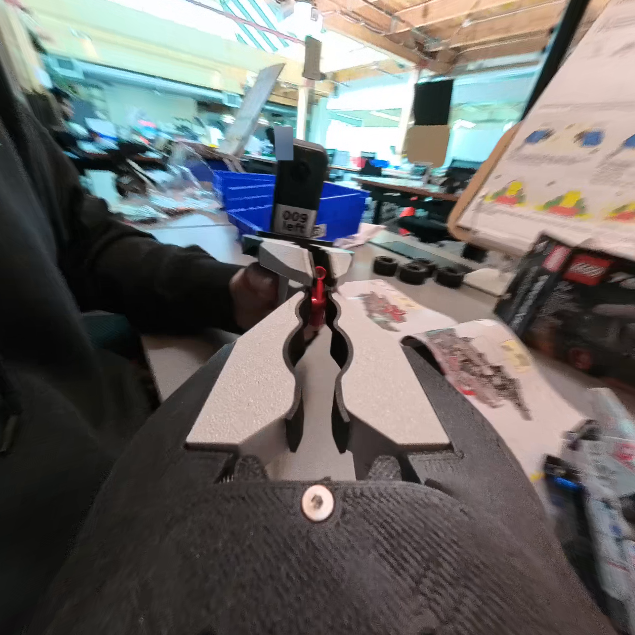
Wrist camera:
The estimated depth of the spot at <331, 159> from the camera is 12.1 feet.
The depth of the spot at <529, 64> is 15.8 feet.
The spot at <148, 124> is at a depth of 14.4 feet.
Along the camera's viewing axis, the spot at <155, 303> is 1.0 feet out.
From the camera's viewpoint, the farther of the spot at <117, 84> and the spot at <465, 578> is the spot at <117, 84>.
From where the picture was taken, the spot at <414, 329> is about 1.2 feet away.
